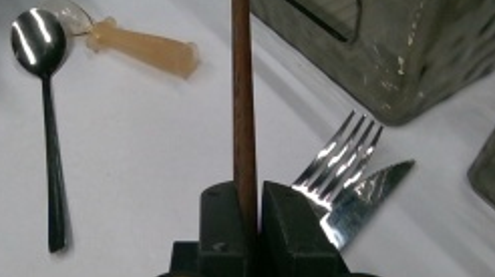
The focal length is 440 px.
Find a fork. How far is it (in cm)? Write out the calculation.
Position in the image: (335, 169)
Endpoints: (324, 148), (359, 177)
Apparent size = sqrt((359 - 324)**2 + (177 - 148)**2) = 45 px
Physical size ~ 2.2 cm
Depth = focal length * physical size / apparent size = 440 * 2.2 / 45 = 21.5 cm
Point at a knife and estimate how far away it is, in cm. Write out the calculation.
Position in the image: (361, 199)
Endpoints: (352, 185), (377, 206)
Apparent size = sqrt((377 - 352)**2 + (206 - 185)**2) = 33 px
Physical size ~ 1.4 cm
Depth = focal length * physical size / apparent size = 440 * 1.4 / 33 = 18.7 cm
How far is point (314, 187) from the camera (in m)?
0.202
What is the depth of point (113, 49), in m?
0.289
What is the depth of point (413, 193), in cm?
19.7
